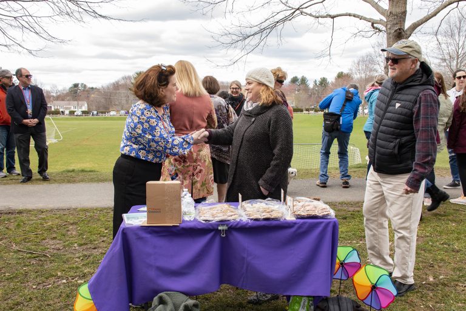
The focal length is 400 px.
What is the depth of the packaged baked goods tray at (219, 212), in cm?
304.8
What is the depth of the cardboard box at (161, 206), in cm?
285.2
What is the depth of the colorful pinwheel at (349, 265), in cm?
364.3
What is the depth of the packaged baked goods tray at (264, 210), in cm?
310.9
